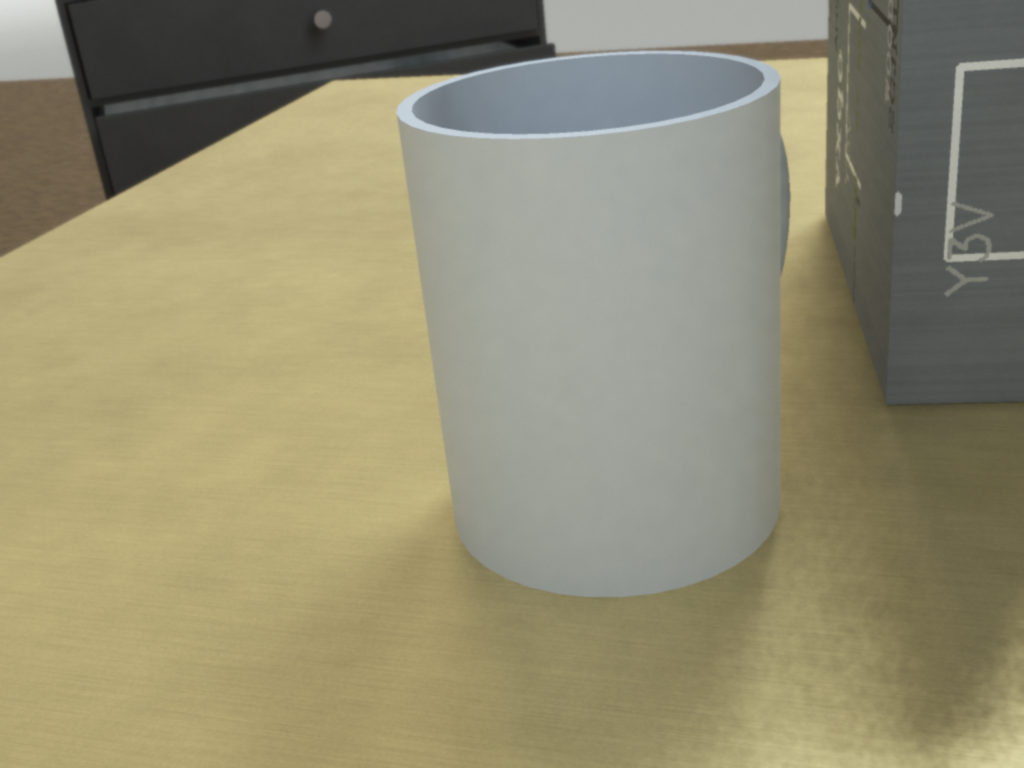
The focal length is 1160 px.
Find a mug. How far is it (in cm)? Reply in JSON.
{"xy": [605, 311], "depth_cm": 21.3}
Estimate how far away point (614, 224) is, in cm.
20.6
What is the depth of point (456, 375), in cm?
23.6
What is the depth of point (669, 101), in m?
0.26
